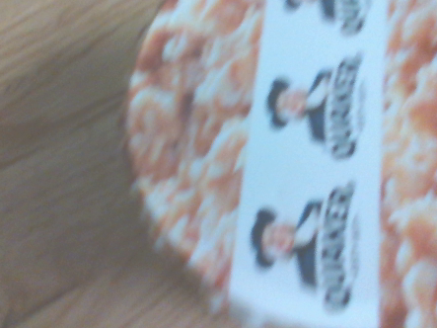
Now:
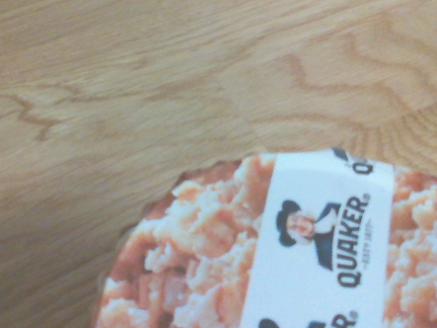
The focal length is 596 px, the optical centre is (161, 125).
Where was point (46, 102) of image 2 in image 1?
out of view
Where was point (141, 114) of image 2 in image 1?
out of view
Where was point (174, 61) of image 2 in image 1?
out of view
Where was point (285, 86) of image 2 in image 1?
out of view
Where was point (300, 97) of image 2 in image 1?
out of view
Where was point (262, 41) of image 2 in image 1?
out of view
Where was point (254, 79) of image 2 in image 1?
out of view
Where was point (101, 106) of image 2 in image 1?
out of view
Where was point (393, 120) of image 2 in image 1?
out of view
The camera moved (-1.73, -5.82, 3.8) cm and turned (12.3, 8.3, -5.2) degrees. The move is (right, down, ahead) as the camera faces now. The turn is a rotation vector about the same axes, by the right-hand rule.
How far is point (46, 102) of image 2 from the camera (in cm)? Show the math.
Match in image 1: out of view, so can't triangulate
Estimated depth ~ 26.5 cm
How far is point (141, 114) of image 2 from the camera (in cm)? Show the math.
Match in image 1: out of view, so can't triangulate
Estimated depth ~ 26.5 cm
